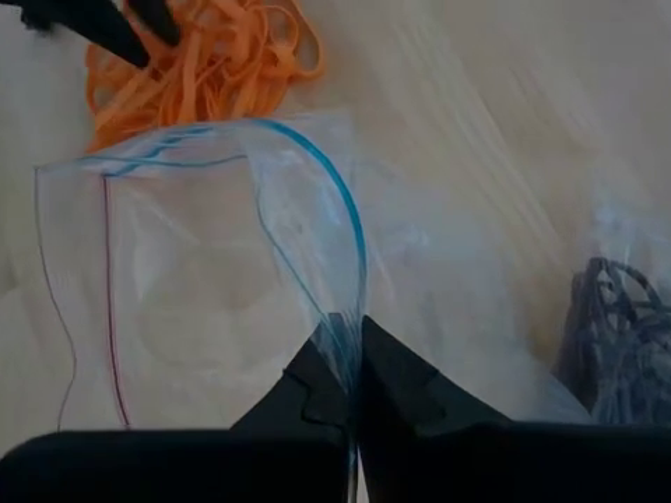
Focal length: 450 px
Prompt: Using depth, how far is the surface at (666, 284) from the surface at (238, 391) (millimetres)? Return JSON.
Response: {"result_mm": 212}

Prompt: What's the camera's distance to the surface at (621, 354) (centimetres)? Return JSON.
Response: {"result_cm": 19.0}

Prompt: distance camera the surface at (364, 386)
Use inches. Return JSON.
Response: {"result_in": 3.2}

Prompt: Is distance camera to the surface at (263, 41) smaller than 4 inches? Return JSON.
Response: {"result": false}

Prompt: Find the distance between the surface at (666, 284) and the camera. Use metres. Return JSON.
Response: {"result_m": 0.214}

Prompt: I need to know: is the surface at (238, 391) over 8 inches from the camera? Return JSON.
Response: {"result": true}

